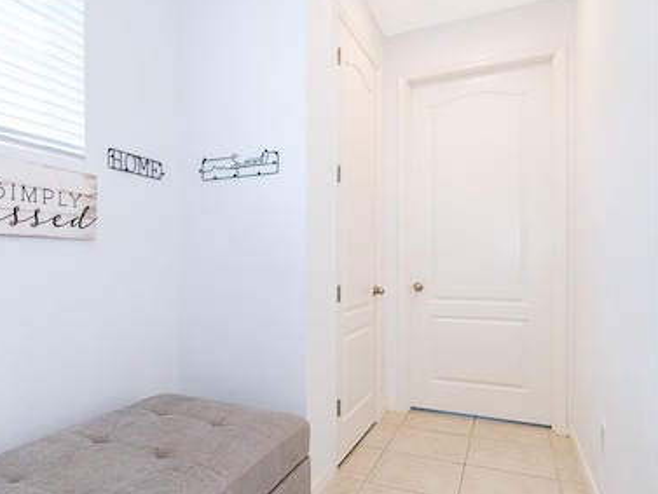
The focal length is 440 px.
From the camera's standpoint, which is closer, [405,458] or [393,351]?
[405,458]

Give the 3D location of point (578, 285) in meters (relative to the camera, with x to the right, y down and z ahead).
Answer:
(1.41, 0.23, 2.75)

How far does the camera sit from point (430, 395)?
3330 millimetres

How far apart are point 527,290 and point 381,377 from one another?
1165mm

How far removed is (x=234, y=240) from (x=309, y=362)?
0.68 metres

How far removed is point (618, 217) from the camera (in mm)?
1752

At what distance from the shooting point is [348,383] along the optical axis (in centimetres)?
250

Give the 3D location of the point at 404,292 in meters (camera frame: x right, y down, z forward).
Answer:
(0.53, 0.35, 3.35)

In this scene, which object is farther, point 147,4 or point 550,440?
point 550,440

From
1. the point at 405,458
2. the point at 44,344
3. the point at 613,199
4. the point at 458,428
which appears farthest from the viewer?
the point at 458,428

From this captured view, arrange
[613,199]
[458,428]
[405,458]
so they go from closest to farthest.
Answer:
[613,199] < [405,458] < [458,428]

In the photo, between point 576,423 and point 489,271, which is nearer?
point 576,423

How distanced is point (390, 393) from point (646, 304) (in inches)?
86.9

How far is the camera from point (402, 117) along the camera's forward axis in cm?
336

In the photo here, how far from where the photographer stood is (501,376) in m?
3.17

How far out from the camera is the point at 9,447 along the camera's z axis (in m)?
1.33

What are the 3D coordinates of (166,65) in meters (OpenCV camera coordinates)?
(-0.83, -0.91, 2.14)

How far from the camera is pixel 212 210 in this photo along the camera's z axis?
6.95 feet

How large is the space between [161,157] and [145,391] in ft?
3.73

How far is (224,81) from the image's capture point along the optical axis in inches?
83.6

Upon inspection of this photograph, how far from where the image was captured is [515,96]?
3210 millimetres

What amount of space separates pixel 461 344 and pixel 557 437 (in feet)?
2.55

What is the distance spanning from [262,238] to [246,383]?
695mm
